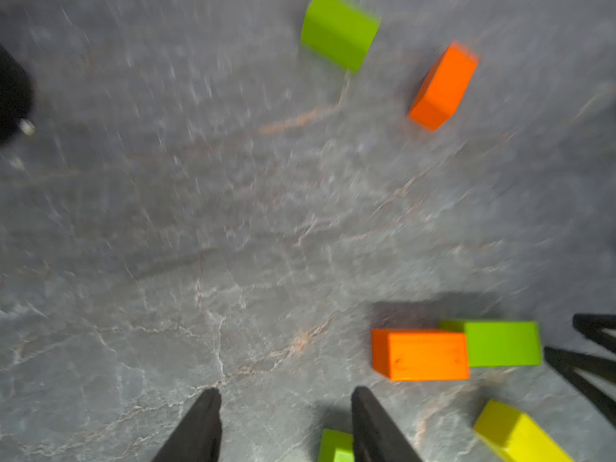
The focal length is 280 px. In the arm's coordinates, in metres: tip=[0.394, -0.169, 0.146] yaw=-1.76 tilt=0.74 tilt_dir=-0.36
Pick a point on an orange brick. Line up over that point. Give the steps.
Orange brick: at (414, 355)
Going straight down, the gripper lands at: (255, 360)
Offset right in the image ≈ 0.108 m
Offset up in the image ≈ 0.004 m
Image right, in the arm's axes = (cos(yaw), sin(yaw)) = (cos(-1.76), sin(-1.76)) = (-0.188, -0.982)
Image up, in the arm's axes = (-sin(yaw), cos(yaw)) = (0.982, -0.188)
Move = offset right × image right + offset up × image up = 0.108 × (-0.188, -0.982) + 0.004 × (0.982, -0.188) = (-0.016, -0.107) m
Goal = tip + move = (0.394, -0.169) + (-0.016, -0.107) = (0.378, -0.276) m
Distance to move = √((-0.016)² + (-0.107)²) = 0.108 m
Lined up before the move (within 0.02 m)? 0.108 ≥ 0.02, so no
